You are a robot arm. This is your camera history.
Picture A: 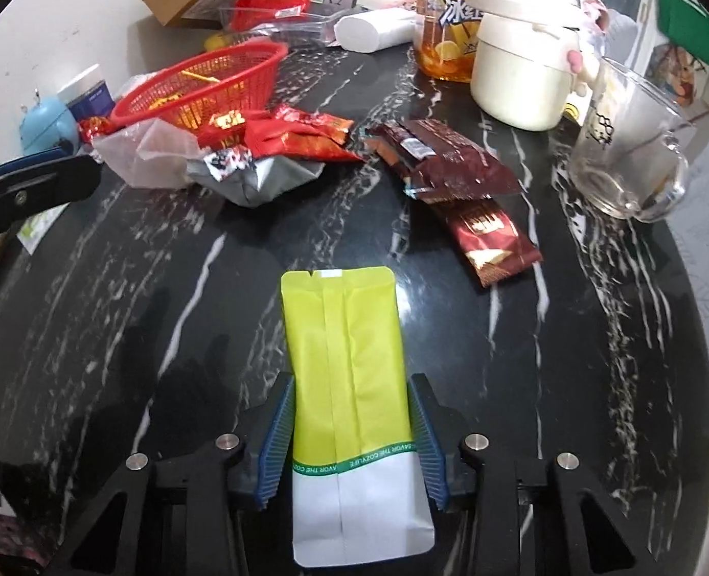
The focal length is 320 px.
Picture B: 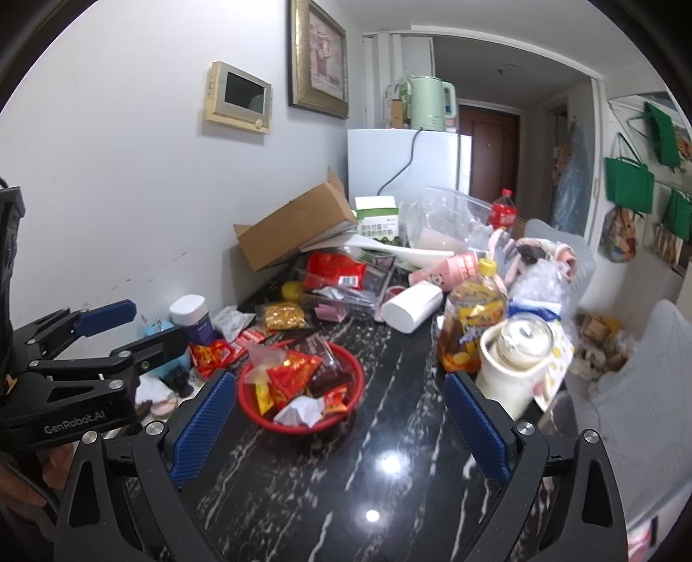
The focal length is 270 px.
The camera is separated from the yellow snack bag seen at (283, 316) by 552 mm.
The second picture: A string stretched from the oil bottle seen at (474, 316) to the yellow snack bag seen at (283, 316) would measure 372 mm.
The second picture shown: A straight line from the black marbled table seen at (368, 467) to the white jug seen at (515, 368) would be 222 mm long.
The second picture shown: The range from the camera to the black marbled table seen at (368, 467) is 289 mm.
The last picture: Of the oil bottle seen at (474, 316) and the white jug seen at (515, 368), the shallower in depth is the white jug.
